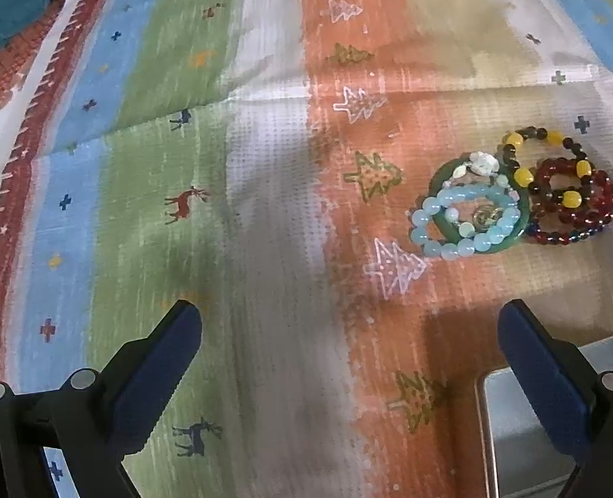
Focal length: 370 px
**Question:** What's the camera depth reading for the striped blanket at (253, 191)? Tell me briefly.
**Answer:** 9.9 in or so.

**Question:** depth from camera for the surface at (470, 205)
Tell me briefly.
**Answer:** Around 9.2 in.

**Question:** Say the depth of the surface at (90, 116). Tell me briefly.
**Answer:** Approximately 12.2 in.

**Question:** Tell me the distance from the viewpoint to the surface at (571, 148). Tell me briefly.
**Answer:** That's 8.9 in.

